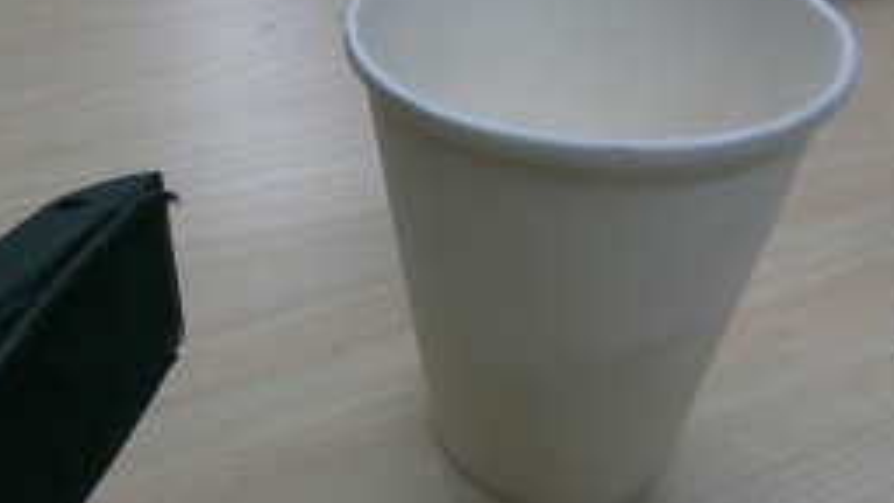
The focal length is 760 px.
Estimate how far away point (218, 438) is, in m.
0.149
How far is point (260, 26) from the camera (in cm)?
31.1
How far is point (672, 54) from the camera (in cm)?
14.3
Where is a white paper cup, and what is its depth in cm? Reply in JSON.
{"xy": [602, 211], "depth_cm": 9.4}
